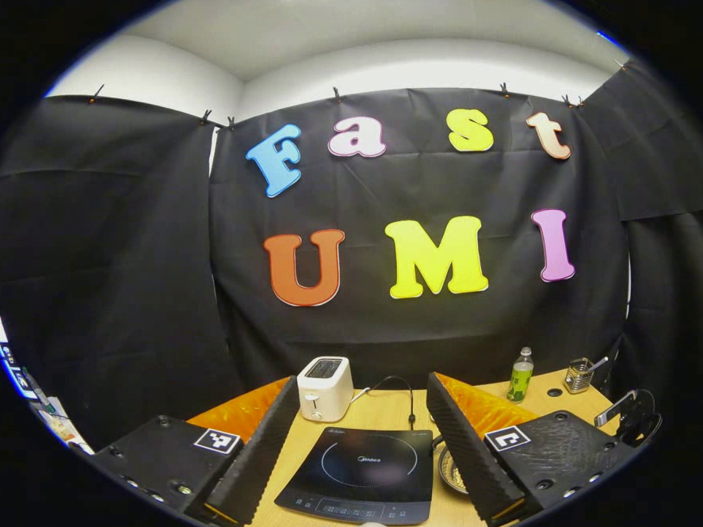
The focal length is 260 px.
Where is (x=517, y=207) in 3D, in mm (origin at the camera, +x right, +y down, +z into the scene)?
(584, -234, 743)

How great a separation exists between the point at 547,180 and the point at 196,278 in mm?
1417

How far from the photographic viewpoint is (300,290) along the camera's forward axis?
2.888ft

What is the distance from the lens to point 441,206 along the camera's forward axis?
810 mm

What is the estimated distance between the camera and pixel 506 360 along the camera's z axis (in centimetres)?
72.8

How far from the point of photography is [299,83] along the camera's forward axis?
1.07m

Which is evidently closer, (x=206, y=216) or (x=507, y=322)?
(x=507, y=322)

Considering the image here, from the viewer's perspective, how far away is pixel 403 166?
2.755 ft

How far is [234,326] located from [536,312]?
3.777 feet

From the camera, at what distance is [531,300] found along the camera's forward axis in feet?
2.33

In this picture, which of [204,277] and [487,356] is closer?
[487,356]

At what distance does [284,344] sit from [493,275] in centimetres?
80.3

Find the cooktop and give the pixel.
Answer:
[363, 475]

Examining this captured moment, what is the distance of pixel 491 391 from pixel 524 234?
60.7cm

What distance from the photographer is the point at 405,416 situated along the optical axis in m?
0.57

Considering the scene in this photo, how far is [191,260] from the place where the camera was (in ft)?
2.72

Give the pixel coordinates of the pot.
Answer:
(450, 472)

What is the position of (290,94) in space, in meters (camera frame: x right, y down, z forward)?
(-0.354, -1.054, 1.074)
